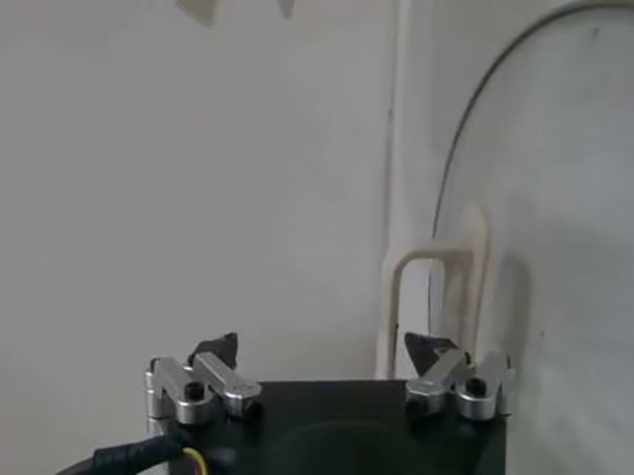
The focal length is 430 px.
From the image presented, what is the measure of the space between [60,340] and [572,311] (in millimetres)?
696

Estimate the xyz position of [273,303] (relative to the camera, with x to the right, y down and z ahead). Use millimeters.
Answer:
(-65, 97, 617)

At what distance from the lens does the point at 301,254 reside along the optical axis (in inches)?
23.74

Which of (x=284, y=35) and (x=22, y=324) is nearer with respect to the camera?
(x=284, y=35)

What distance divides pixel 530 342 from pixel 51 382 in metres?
0.71

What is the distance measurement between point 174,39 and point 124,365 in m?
0.48

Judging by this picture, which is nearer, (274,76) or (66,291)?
(274,76)

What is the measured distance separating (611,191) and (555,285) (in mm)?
50

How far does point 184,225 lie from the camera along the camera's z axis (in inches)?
23.59

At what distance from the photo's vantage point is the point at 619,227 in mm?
153

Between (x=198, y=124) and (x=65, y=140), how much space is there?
0.630 ft

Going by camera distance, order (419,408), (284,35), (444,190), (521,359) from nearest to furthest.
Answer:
(419,408) < (521,359) < (444,190) < (284,35)

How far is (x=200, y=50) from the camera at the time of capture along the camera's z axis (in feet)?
1.82

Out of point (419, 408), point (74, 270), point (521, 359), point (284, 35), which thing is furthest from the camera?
point (74, 270)

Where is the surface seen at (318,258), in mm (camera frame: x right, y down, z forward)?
(1, 30, 604)

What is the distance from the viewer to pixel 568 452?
0.18 m

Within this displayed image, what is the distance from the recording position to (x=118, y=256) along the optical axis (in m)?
0.61

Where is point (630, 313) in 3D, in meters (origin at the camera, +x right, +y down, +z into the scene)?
(0.107, 0.026, 0.148)

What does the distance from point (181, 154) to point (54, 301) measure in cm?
30.4

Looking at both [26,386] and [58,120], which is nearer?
[58,120]

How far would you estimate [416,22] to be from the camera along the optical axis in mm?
443

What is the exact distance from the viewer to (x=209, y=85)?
56.3 cm

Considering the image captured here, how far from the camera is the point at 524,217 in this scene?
0.22 metres
